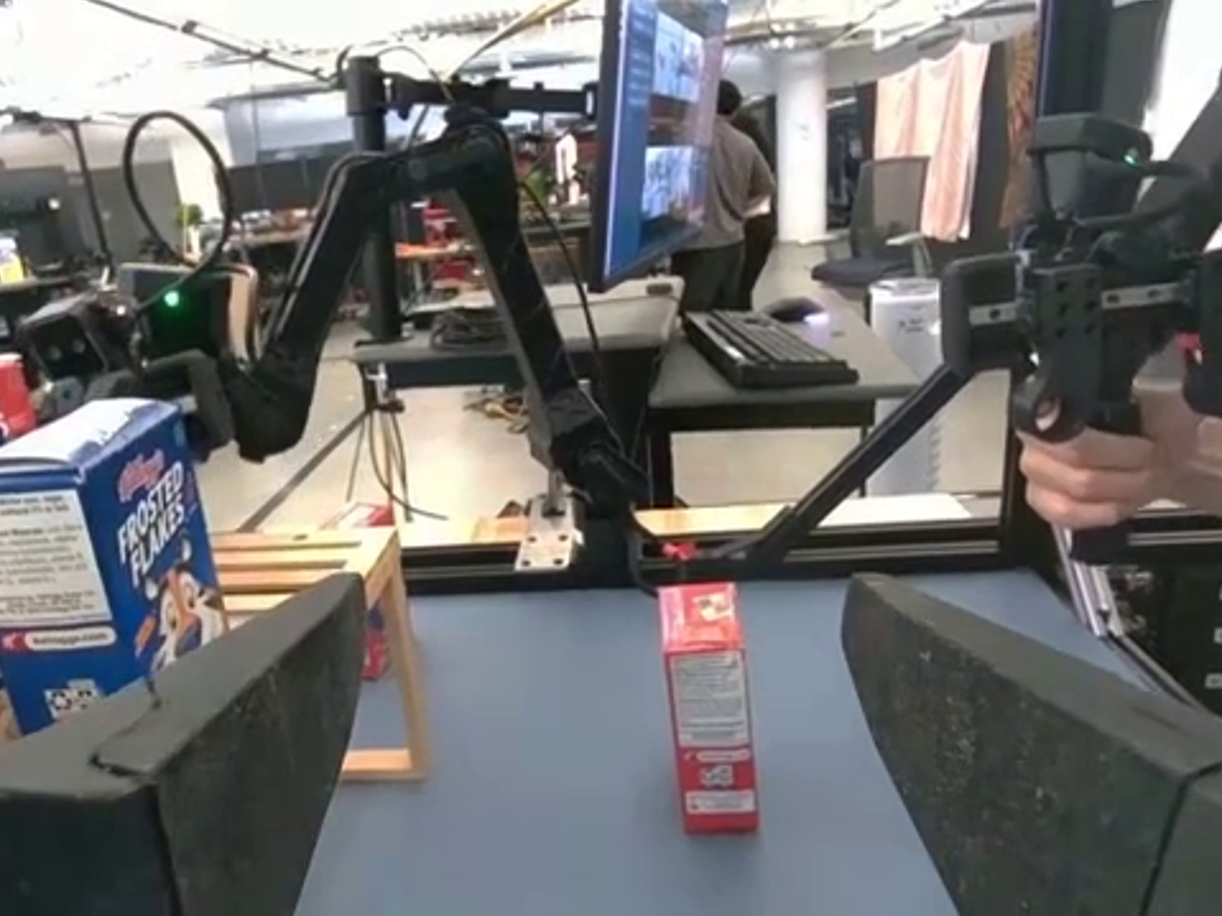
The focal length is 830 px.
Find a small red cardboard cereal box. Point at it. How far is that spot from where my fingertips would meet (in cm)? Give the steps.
Where the fingertips would meet: pixel (608, 609), depth ≈ 11.0 cm
Small red cardboard cereal box: pixel (705, 644), depth ≈ 41.6 cm
Forward = object depth - fingertip depth = 41.6 - 11.0 = 30.6 cm
Right of the fingertips ≈ 7.7 cm
Down from the fingertips ≈ 7.1 cm
Total distance = √(forward² + right² + down²) = √(30.6² + 7.7² + 7.1²) = 32.3 cm
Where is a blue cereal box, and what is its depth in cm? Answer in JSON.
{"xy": [75, 503], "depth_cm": 22.8}
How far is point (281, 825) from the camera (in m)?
0.08
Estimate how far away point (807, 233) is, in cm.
498.2
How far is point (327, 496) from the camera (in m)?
3.54
